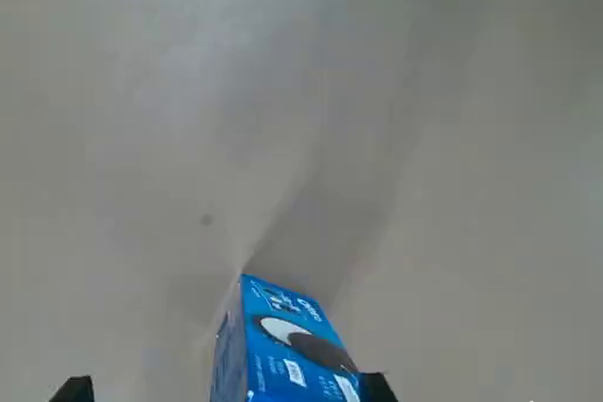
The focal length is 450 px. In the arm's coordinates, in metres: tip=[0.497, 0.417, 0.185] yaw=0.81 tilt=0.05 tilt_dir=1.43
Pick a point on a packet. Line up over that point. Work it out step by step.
Packet: at (288, 399)
Where the gripper would land: (234, 274)
Gap right in the picture ≈ 0.021 m
Gap up in the picture ≈ -0.010 m
Picture right, in the arm's axes = (cos(yaw), sin(yaw)) = (cos(0.81), sin(0.81)) = (0.689, 0.724)
Picture up, in the arm's axes = (-sin(yaw), cos(yaw)) = (-0.724, 0.689)
Move = gap right * picture right + gap up * picture up = 0.021 * (0.689, 0.724) + (-0.010) * (-0.724, 0.689) = (0.022, 0.008) m
Goal = tip + move = (0.497, 0.417) + (0.022, 0.008) = (0.519, 0.425) m
Length of the move = sqrt(0.022^2 + 0.008^2) = 0.023 m
Already lined up (within 0.02 m)? 0.023 >= 0.02, so no
